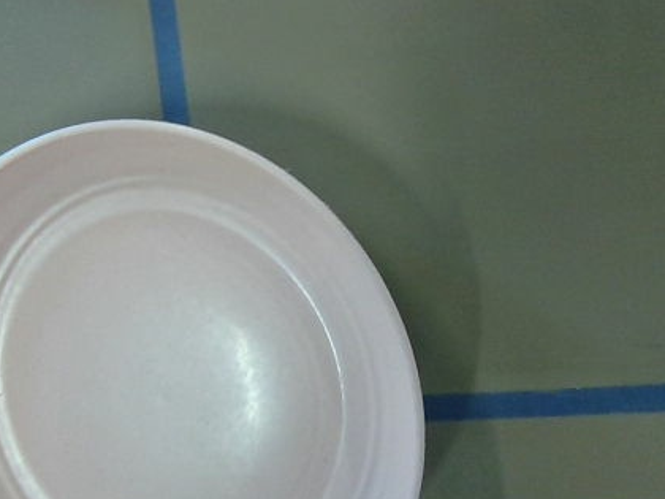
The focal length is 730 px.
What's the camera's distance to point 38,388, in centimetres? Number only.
28.6
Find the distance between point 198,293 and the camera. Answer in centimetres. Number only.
27.2
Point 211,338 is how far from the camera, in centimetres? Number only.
27.3
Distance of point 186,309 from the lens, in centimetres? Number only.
27.4
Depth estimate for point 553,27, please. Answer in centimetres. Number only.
25.0
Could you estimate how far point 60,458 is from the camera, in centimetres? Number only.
28.8
